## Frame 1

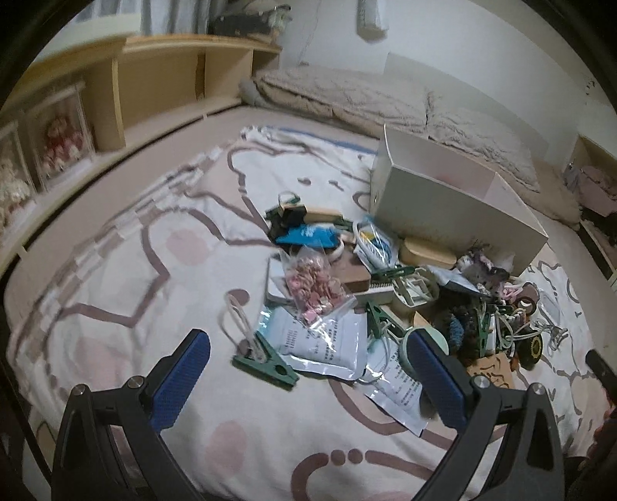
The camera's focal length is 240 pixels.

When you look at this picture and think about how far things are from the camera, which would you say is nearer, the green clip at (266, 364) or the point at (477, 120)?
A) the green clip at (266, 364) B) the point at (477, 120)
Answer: A) the green clip at (266, 364)
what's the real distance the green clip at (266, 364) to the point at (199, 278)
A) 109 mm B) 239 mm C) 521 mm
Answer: A) 109 mm
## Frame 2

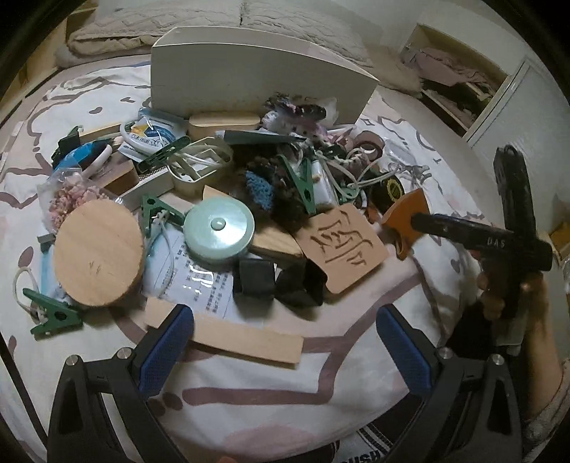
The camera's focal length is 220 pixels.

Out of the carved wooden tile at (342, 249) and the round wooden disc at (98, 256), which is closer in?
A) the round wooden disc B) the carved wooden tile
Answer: A) the round wooden disc
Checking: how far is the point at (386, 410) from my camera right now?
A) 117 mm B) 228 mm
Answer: A) 117 mm
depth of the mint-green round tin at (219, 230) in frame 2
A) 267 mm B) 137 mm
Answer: B) 137 mm
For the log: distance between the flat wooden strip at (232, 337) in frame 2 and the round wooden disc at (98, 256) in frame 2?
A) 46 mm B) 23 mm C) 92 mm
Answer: C) 92 mm
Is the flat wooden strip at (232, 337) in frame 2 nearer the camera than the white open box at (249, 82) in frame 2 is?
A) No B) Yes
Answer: B) Yes
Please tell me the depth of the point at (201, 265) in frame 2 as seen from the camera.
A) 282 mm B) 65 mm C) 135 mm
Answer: C) 135 mm
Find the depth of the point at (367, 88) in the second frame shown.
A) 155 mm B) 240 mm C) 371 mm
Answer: B) 240 mm
